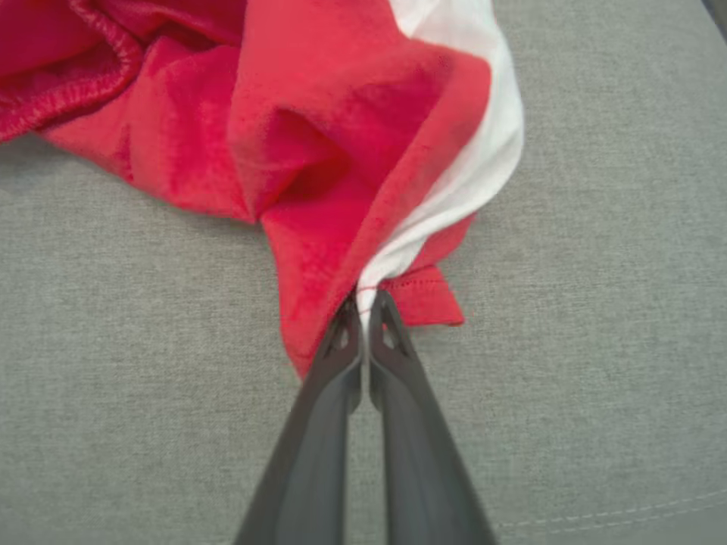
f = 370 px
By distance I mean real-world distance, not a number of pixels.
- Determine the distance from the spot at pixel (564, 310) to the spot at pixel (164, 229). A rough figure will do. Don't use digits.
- one hundred fifty-five millimetres
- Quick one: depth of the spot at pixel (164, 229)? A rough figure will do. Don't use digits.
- one hundred thirty-nine millimetres
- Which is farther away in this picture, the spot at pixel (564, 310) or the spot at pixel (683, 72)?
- the spot at pixel (683, 72)
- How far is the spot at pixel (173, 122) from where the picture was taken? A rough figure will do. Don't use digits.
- one hundred thirty millimetres
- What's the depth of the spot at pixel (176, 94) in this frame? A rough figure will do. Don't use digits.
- one hundred thirty-two millimetres
